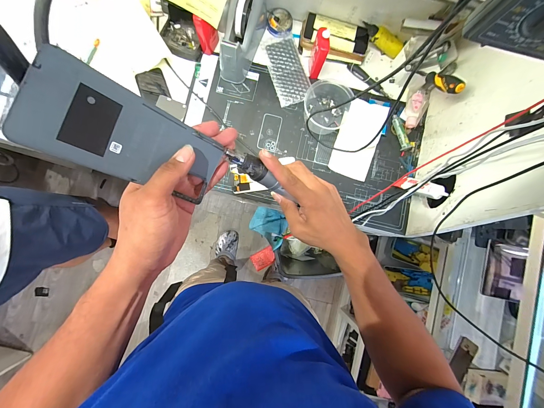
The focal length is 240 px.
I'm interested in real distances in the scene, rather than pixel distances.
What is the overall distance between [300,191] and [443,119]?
48.0cm

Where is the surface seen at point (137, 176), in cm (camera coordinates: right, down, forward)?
(-12.2, -2.5, 21.7)

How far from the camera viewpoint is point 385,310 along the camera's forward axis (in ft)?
1.049

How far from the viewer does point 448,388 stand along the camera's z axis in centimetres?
29.0

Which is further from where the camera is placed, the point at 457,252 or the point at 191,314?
the point at 457,252

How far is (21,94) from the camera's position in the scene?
159 millimetres

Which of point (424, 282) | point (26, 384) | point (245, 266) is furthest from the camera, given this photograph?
point (245, 266)

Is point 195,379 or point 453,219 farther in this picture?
point 453,219

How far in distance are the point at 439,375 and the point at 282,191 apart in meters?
0.297

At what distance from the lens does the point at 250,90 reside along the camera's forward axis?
59.5 centimetres

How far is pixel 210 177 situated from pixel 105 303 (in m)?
0.160

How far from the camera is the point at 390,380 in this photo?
333mm

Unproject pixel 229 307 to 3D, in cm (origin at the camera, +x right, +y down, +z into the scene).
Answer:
(-5.3, 12.9, 30.0)

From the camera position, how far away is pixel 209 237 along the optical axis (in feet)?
4.318

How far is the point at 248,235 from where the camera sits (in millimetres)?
1316

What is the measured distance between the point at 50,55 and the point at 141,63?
489mm

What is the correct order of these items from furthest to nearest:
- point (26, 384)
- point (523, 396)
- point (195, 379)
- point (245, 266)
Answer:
point (245, 266)
point (523, 396)
point (26, 384)
point (195, 379)

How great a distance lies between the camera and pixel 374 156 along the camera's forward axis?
597 millimetres

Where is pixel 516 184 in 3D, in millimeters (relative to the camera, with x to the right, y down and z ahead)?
(360, -29, 352)

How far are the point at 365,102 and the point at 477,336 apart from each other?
154.7 centimetres

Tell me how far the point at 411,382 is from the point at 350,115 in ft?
1.764

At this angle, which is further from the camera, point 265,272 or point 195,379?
point 265,272

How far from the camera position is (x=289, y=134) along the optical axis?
0.593 metres
